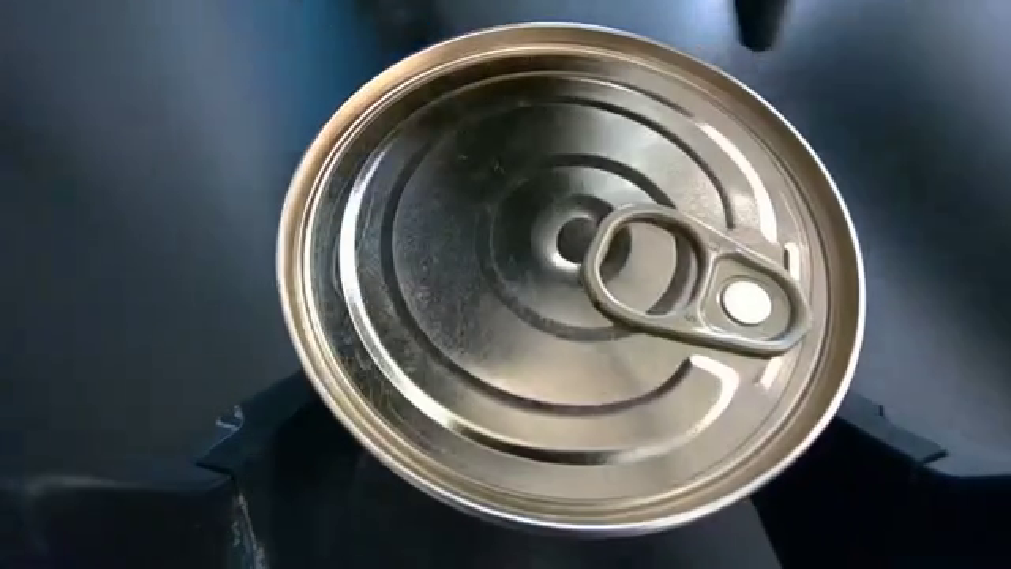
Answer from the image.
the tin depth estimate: 9 centimeters
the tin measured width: 9 centimeters
